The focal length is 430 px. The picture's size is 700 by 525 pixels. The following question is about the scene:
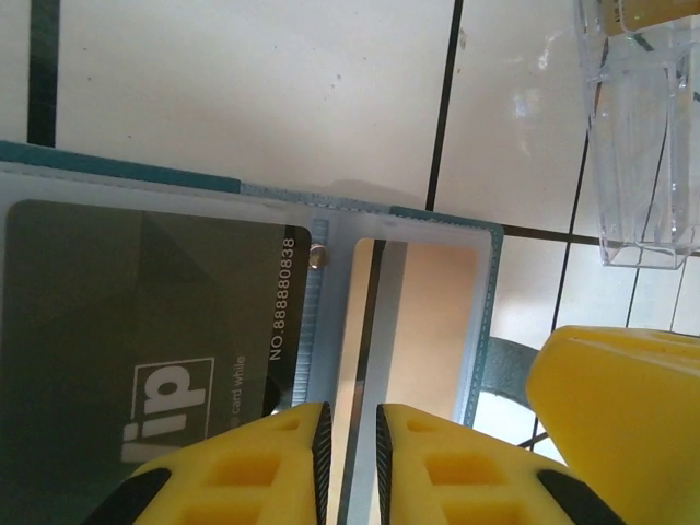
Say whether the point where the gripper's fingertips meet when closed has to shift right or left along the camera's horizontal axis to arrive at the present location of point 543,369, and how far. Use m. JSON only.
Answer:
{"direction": "right", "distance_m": 0.039}

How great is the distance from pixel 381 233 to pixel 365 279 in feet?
0.040

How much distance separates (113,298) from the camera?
0.072m

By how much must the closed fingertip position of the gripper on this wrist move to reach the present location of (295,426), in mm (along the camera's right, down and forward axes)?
(-11, -4, -14)

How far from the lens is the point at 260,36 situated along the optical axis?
91 mm

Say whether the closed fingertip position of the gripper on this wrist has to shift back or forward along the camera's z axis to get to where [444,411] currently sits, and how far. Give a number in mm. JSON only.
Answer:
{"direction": "forward", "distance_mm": 49}

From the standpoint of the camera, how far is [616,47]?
0.182 metres

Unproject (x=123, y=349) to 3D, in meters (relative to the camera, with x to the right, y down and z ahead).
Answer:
(-0.039, 0.015, 0.074)

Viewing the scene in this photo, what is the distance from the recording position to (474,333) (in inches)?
5.72

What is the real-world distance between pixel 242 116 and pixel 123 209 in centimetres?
3.4

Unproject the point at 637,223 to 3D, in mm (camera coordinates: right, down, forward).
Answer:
(164, -23, 242)

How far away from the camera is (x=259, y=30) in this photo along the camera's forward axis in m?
0.091

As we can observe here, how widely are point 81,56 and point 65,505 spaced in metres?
0.076

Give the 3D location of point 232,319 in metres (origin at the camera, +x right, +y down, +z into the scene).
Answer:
(-0.023, 0.011, 0.086)

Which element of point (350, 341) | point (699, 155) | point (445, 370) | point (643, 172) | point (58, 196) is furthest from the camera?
point (699, 155)

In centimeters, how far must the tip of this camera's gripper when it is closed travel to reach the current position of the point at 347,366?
1.8

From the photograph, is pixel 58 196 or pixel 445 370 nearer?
pixel 58 196

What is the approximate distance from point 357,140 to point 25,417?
8.9 centimetres

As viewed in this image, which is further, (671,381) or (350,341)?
(350,341)

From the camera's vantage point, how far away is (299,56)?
0.098 m

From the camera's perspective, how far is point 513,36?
145mm

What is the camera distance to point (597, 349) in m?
0.079

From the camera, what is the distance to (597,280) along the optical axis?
225mm

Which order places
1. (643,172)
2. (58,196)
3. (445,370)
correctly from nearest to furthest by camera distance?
(58,196) → (445,370) → (643,172)

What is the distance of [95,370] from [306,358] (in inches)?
1.73

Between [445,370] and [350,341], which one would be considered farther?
[445,370]

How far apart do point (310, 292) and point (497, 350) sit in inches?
3.49
